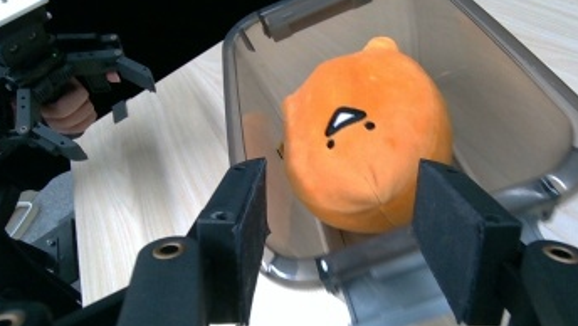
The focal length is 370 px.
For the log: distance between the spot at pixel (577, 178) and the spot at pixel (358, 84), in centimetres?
13.4 cm
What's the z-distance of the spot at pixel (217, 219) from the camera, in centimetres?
7.4 cm
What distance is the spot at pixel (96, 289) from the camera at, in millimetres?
358 mm
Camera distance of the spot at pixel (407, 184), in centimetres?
21.1 cm
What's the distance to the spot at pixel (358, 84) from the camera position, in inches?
9.3 in
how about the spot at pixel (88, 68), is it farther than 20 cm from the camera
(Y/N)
Y
